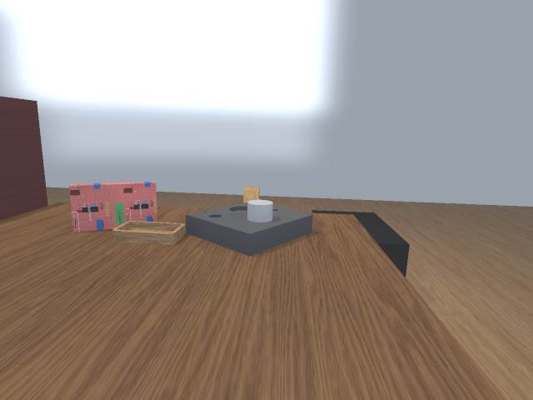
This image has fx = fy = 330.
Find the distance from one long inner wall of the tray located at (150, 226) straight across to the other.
approx. 5 centimetres
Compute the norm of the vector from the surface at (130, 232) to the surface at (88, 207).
approx. 11 centimetres
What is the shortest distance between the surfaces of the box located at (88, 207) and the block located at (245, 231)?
approx. 7 centimetres
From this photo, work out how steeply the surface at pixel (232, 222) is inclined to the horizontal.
approx. 0 degrees
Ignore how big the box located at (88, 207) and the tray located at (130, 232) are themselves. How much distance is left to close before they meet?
approx. 2 centimetres
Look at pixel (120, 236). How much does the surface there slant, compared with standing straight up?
approx. 0 degrees
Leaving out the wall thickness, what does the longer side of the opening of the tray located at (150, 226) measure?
approx. 9 centimetres
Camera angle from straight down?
approx. 78 degrees
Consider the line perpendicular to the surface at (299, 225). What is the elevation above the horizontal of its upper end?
approx. 0 degrees
